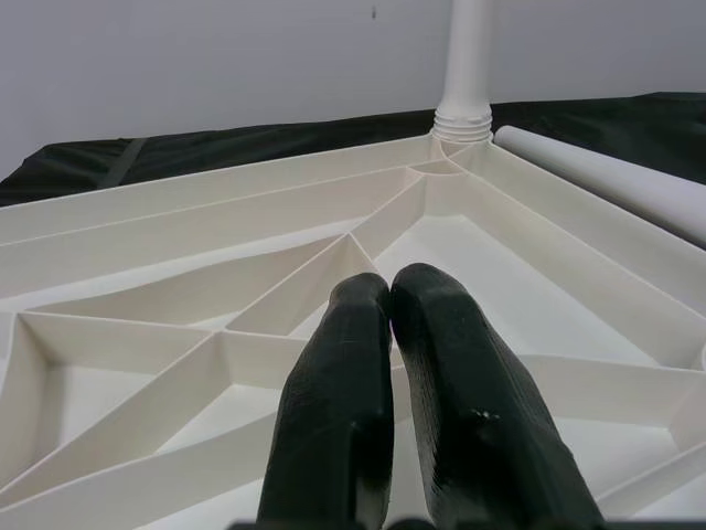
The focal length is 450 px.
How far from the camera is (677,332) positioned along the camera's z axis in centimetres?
15.9

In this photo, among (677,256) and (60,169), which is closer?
(677,256)

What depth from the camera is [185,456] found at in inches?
5.18

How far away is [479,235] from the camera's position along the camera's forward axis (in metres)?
0.260

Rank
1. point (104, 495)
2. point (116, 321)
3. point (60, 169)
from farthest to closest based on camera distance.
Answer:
point (60, 169)
point (116, 321)
point (104, 495)

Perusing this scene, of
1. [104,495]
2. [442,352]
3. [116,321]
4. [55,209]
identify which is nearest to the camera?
[442,352]

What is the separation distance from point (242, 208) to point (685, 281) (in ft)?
0.710

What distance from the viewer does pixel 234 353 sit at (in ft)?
0.581

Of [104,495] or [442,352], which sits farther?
[104,495]

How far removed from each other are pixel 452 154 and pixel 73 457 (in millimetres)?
273

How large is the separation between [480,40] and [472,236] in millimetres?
134

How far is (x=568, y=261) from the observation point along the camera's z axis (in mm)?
208

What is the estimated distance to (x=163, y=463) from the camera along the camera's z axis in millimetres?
128

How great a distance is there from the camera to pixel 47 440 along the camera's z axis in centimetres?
15.8

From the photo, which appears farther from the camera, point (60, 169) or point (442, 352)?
point (60, 169)

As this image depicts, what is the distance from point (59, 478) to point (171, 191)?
175 millimetres

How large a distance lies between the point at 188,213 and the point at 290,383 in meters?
0.197

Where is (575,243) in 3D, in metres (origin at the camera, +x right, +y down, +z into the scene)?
(0.102, -0.010, 0.205)

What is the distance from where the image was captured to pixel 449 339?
0.067 meters

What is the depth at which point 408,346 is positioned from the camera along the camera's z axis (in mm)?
81

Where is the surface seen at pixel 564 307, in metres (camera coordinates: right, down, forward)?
(0.096, 0.019, 0.204)

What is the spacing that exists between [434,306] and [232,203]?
195mm

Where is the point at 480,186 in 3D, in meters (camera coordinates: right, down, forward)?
(0.075, -0.046, 0.264)
